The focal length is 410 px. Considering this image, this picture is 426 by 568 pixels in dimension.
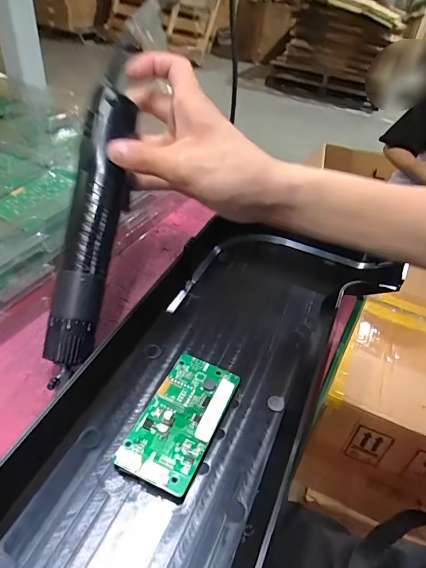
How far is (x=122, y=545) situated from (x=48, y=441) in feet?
0.251

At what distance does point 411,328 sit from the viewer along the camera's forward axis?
730 mm

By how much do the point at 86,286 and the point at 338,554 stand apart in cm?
33.0

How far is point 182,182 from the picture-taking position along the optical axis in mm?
270

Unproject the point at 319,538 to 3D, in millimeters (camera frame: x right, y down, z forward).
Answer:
(99, 238, 383)

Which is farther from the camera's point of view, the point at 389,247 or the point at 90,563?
the point at 389,247

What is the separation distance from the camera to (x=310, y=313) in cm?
36.1

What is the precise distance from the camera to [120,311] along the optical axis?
0.354 meters

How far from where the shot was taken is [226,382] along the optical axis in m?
0.297

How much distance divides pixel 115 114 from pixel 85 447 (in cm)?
22.7

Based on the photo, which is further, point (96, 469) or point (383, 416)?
point (383, 416)

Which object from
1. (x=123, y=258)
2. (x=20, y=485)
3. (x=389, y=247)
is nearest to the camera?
(x=20, y=485)

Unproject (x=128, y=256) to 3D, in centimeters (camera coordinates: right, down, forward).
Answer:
(-8.4, -2.8, 41.0)

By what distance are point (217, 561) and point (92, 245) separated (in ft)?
0.681

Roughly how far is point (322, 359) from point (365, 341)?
15.31 inches

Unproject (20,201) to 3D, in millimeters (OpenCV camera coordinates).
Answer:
(-175, -74, 372)

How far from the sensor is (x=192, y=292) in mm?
373

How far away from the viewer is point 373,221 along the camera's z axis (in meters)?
0.302

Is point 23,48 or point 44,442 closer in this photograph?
point 44,442

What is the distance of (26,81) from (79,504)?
59.3cm

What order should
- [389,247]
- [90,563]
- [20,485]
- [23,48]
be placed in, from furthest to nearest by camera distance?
[23,48] > [389,247] > [20,485] > [90,563]

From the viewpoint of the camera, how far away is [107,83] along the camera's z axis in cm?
30.0

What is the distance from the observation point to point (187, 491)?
24.4 centimetres
